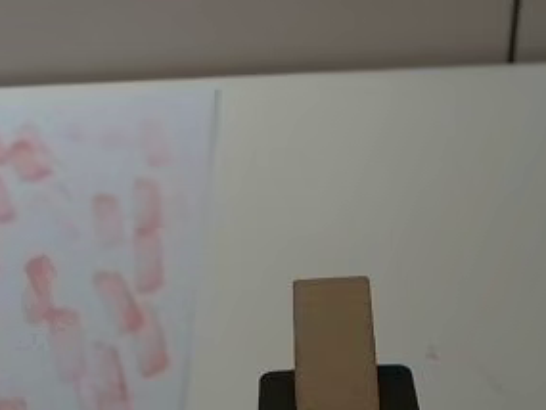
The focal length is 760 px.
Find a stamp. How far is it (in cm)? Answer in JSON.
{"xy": [336, 380], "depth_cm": 16.5}
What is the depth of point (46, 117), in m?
0.45
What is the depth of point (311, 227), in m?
0.38
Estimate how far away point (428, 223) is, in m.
0.37
